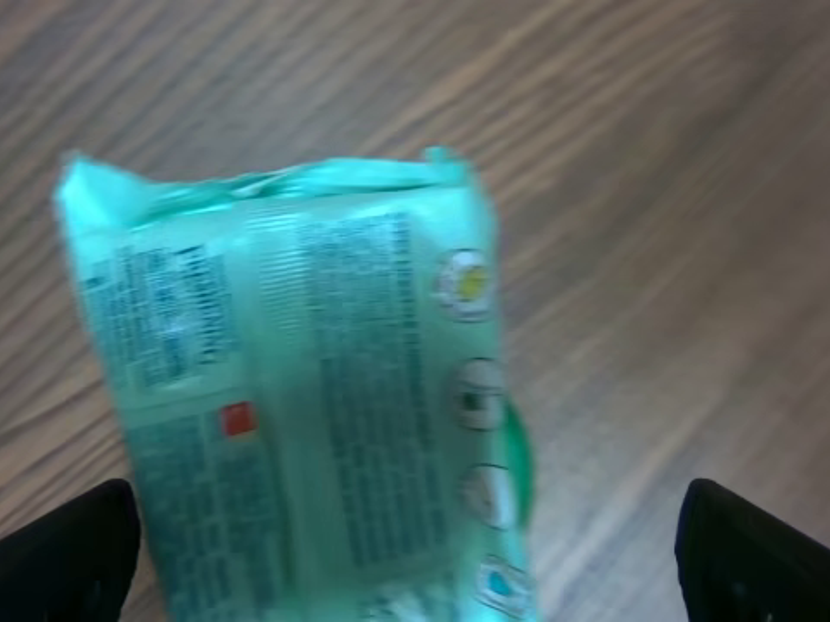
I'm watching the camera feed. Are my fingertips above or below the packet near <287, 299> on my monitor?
below
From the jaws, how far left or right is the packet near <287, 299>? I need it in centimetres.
left by 1.7 centimetres
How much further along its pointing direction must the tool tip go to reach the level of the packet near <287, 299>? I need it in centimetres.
approximately 1.3 centimetres
